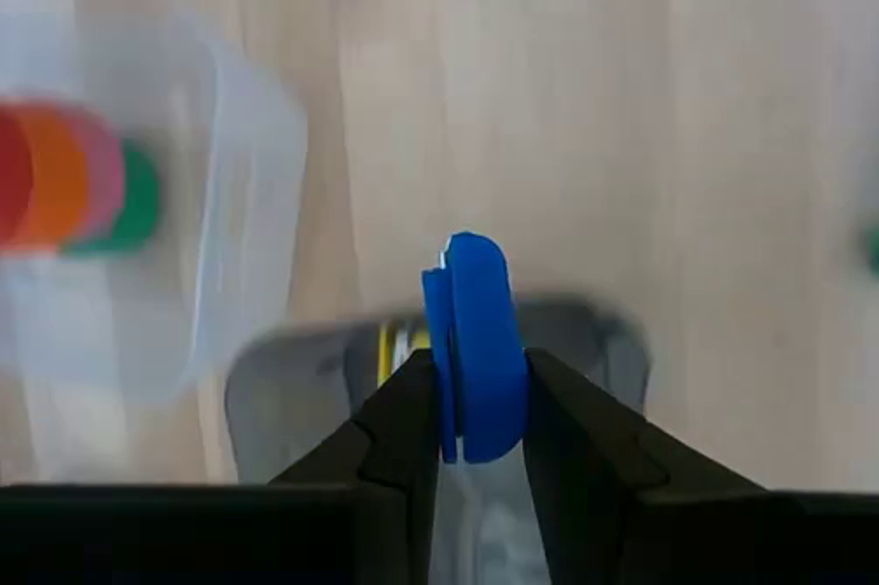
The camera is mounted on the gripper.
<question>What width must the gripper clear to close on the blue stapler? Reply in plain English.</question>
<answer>The width of the blue stapler is 16 mm.</answer>
